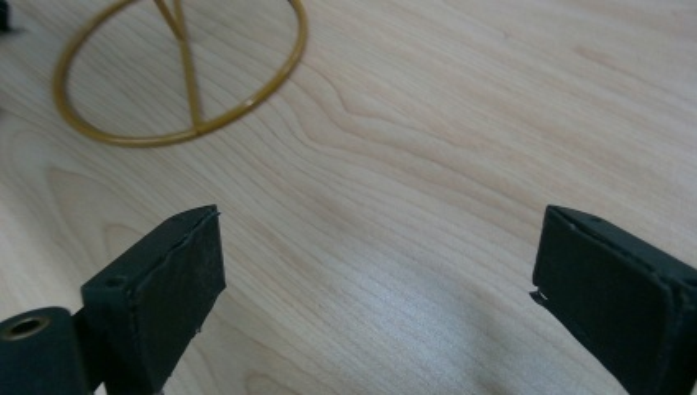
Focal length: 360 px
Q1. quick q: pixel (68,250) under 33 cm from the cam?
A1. Yes.

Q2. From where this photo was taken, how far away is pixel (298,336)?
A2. 13.3 cm.

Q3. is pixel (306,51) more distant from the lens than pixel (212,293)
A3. Yes.

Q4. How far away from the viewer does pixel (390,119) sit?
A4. 18.0 cm.

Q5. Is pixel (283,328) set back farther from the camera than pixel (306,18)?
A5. No.

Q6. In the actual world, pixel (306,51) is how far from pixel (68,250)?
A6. 15.9 cm.

